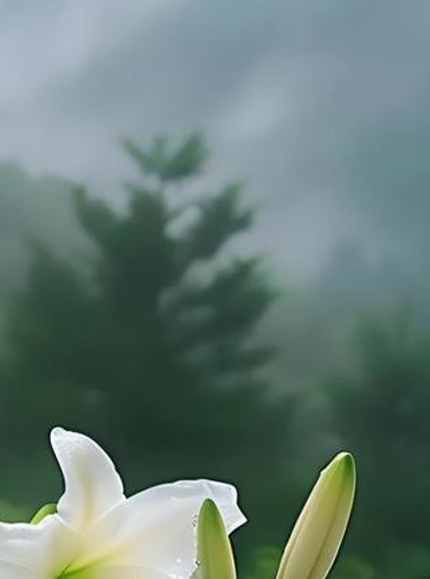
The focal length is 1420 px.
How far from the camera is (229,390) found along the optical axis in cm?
144

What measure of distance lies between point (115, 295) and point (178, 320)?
0.07 meters

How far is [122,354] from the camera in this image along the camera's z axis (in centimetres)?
145

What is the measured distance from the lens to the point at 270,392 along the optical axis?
1.44m

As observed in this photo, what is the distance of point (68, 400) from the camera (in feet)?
4.70

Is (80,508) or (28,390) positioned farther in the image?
(28,390)

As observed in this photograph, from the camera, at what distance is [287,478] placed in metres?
1.41

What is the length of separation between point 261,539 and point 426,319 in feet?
0.94

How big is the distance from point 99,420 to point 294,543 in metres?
1.01

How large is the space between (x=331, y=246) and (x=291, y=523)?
1.01 ft

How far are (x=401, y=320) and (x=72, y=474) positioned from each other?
39.7 inches

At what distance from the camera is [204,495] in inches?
18.6

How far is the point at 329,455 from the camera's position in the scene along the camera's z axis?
1.42 m

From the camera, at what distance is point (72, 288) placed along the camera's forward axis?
148 centimetres

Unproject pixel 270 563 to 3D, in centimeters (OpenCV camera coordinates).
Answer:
(5, 25, 129)

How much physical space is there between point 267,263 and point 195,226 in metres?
0.08

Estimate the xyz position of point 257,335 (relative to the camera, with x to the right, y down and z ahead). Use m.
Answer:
(0.04, 0.05, 1.47)

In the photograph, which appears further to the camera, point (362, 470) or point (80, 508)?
point (362, 470)

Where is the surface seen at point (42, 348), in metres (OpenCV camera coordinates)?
(-0.18, 0.06, 1.45)

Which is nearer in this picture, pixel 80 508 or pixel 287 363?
pixel 80 508

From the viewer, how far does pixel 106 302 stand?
147 cm
